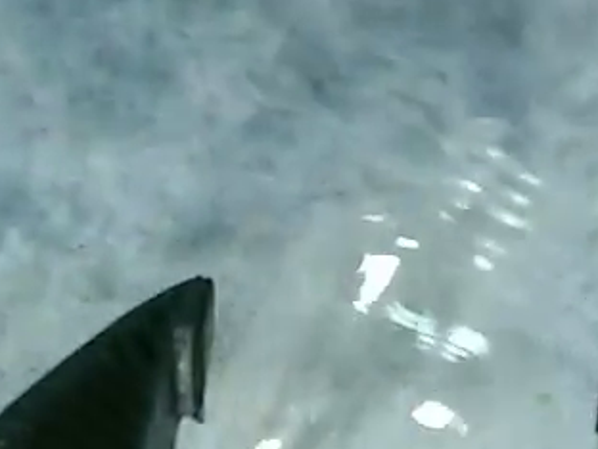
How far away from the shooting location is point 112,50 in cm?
13.4

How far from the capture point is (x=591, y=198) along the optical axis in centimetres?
14.2

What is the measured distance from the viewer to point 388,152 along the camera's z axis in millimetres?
140

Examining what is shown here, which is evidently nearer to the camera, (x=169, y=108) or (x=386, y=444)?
(x=169, y=108)

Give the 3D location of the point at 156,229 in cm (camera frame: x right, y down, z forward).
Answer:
(-2.5, 0.1, 15.0)

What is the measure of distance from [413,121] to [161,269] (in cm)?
5.2

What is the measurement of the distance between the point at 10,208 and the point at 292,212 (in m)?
0.05

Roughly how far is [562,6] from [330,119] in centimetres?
3.9

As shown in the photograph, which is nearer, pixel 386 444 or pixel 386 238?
pixel 386 238

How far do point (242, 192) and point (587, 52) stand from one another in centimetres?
5.9

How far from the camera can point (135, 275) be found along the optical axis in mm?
154

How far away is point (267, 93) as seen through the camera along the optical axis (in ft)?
0.45

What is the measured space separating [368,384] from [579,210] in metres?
0.05

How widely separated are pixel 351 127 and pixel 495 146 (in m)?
0.02

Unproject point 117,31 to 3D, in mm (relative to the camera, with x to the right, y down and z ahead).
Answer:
(-28, -30, 133)

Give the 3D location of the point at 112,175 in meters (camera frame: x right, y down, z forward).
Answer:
(-0.031, -0.008, 0.145)

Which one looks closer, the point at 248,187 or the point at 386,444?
the point at 248,187

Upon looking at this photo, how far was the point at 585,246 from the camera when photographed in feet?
0.48

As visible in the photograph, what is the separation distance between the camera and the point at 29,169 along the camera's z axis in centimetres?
14.5

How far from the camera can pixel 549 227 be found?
145 millimetres

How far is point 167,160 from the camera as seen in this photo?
5.63 inches
